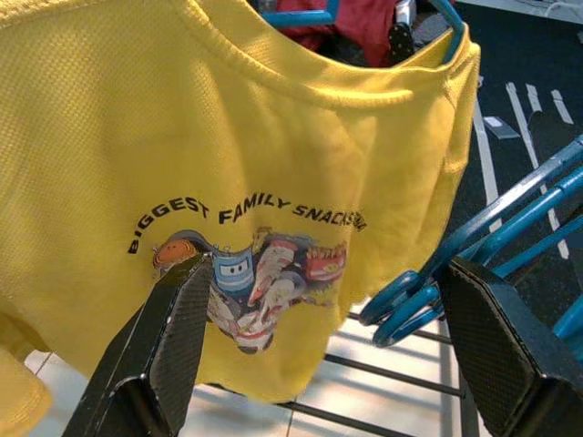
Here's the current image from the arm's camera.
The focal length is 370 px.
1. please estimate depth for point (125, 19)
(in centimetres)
It's 15.2 cm away.
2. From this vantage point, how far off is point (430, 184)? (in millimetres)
Maybe 314 mm.
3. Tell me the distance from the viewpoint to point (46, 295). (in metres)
Roughly 0.228 m from the viewpoint.
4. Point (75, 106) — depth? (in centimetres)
16.3 cm or so.
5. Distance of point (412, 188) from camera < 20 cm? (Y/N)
N
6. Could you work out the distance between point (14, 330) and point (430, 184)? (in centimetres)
Straight line: 33.2 cm.
